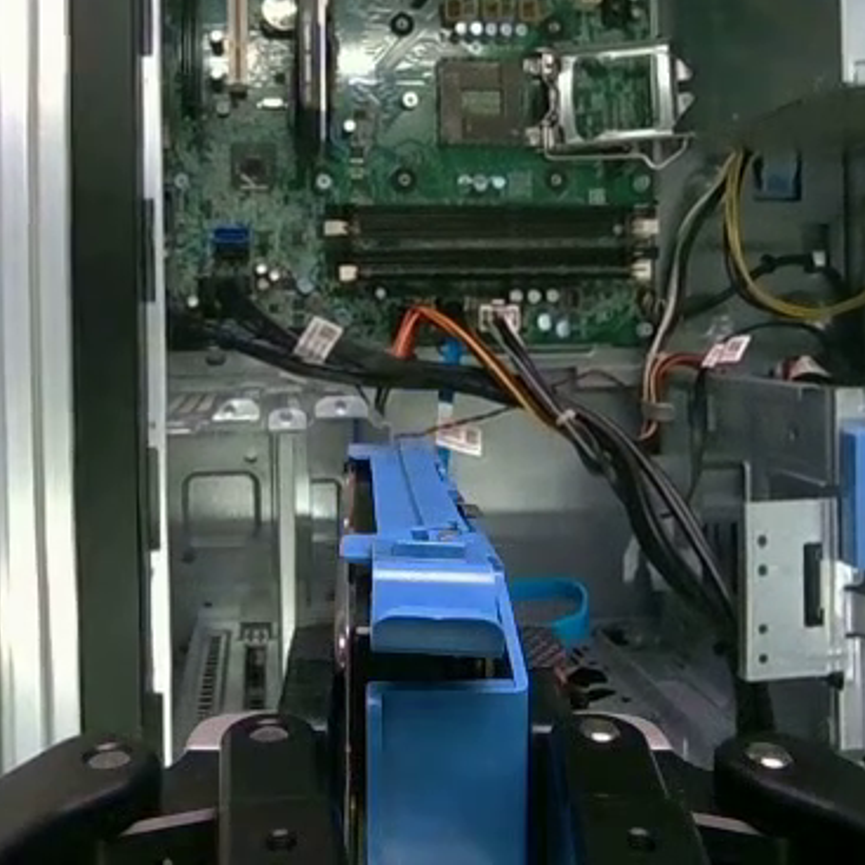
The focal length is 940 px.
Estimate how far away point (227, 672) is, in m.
0.398
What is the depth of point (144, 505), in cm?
28.8
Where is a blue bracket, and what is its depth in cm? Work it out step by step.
Position in the image: (448, 741)
Edge pixels: (373, 660), (518, 648)
Apparent size = sqrt((518 - 373)^2 + (660 - 648)^2) = 145 px
Actual size ≈ 2.0 cm
Depth = focal length * actual size / apparent size = 940 * 2.0 / 145 = 13.0 cm
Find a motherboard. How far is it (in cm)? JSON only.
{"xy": [413, 64], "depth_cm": 45.3}
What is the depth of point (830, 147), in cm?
46.1
